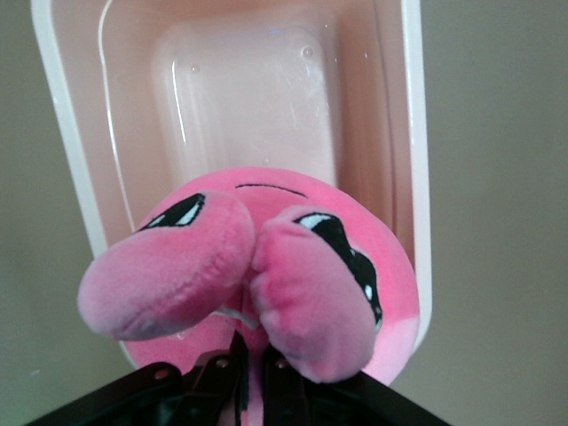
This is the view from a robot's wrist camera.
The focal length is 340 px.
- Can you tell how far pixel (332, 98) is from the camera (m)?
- 0.343 m
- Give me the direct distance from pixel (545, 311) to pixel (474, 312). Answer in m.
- 0.083 m
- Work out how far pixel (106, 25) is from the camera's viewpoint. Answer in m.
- 0.254 m
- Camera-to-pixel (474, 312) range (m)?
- 0.402 m
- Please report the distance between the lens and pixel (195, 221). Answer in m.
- 0.109 m
